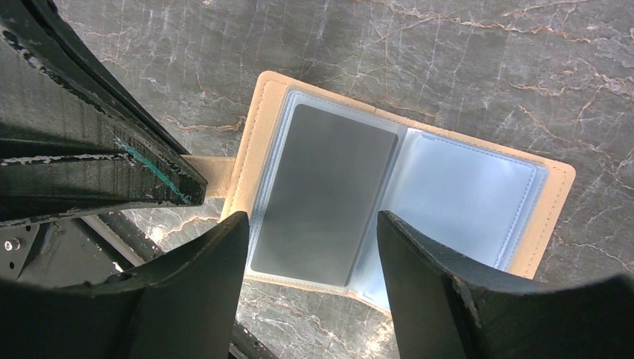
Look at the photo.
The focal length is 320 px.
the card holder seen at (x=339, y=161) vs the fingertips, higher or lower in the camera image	higher
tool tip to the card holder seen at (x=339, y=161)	30 millimetres
